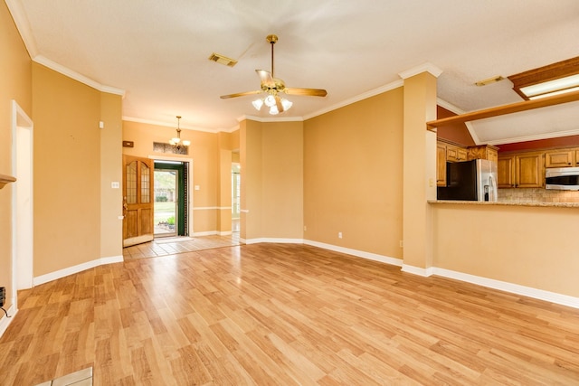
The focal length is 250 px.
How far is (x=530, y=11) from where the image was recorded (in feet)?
8.37

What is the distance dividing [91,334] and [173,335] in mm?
720

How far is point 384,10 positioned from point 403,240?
3.19m

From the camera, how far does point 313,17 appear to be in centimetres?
264

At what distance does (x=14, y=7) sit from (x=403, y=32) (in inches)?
159

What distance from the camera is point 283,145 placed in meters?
6.27

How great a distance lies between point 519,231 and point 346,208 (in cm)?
264

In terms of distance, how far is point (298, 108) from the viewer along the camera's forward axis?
550cm

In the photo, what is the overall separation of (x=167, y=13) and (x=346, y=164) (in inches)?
147

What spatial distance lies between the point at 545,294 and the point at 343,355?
276cm

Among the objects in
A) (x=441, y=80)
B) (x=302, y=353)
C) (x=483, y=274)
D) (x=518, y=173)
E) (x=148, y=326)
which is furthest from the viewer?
(x=518, y=173)

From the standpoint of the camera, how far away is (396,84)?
420cm

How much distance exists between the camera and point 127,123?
6145 mm

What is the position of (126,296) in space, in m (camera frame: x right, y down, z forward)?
(-1.96, 1.25, 3.00)

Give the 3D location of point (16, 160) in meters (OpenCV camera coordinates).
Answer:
(-3.16, -0.38, 2.90)

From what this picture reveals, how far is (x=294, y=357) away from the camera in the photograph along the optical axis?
74.9 inches

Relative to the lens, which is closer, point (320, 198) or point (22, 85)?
point (22, 85)

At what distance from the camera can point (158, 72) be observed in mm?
3900

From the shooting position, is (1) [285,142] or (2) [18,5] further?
(1) [285,142]

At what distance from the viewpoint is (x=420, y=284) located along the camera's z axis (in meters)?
3.43

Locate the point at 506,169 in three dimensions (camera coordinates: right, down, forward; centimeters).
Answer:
(508, -55, 587)

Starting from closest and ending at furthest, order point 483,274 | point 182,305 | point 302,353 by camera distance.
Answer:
point 302,353
point 182,305
point 483,274

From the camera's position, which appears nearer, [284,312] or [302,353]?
[302,353]
